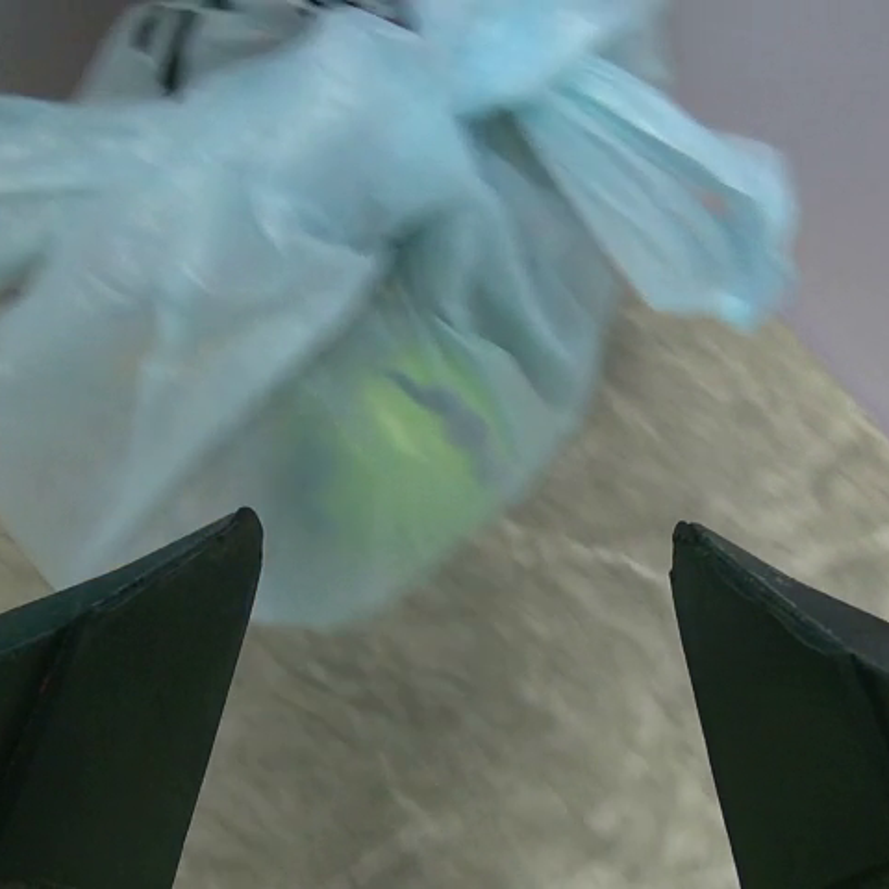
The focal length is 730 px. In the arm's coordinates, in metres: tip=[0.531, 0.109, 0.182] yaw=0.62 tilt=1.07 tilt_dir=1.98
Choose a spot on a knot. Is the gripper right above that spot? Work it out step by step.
Knot: pixel (476, 47)
Spot straight below the gripper: (372, 541)
Gap right in the image ≈ 0.004 m
Gap up in the image ≈ 0.120 m
Image right, in the arm's axes = (cos(yaw), sin(yaw)) = (cos(0.62), sin(0.62)) = (0.814, 0.581)
Image up, in the arm's axes = (-sin(yaw), cos(yaw)) = (-0.581, 0.814)
Move = gap right * image right + gap up * image up = 0.004 * (0.814, 0.581) + 0.120 * (-0.581, 0.814) = (-0.066, 0.100) m
Target = tip + move = (0.531, 0.109) + (-0.066, 0.100) = (0.465, 0.209) m
Length of the move = sqrt((-0.066)^2 + 0.100^2) = 0.120 m
Lined up (within 0.02 m)? 0.120 >= 0.02, so no
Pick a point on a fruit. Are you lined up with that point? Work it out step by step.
Fruit: pixel (393, 445)
Spot straight below the gripper: (372, 541)
Gap right in the image ≈ 0.003 m
Gap up in the image ≈ 0.031 m
Image right, in the arm's axes = (cos(yaw), sin(yaw)) = (cos(0.62), sin(0.62)) = (0.814, 0.581)
Image up, in the arm's axes = (-sin(yaw), cos(yaw)) = (-0.581, 0.814)
Move = gap right * image right + gap up * image up = 0.003 * (0.814, 0.581) + 0.031 * (-0.581, 0.814) = (-0.016, 0.027) m
Target = tip + move = (0.531, 0.109) + (-0.016, 0.027) = (0.515, 0.136) m
Length of the move = sqrt((-0.016)^2 + 0.027^2) = 0.031 m
Lined up (within 0.02 m)? 0.031 >= 0.02, so no
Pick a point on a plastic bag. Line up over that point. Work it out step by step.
Plastic bag: pixel (254, 334)
Spot straight below the gripper: (372, 541)
Gap right in the image ≈ -0.041 m
Gap up in the image ≈ 0.049 m
Image right, in the arm's axes = (cos(yaw), sin(yaw)) = (cos(0.62), sin(0.62)) = (0.814, 0.581)
Image up, in the arm's axes = (-sin(yaw), cos(yaw)) = (-0.581, 0.814)
Move = gap right * image right + gap up * image up = -0.041 * (0.814, 0.581) + 0.049 * (-0.581, 0.814) = (-0.062, 0.016) m
Target = tip + move = (0.531, 0.109) + (-0.062, 0.016) = (0.469, 0.125) m
Length of the move = sqrt((-0.062)^2 + 0.016^2) = 0.064 m
Lined up before moving (within 0.02 m)? 0.064 >= 0.02, so no
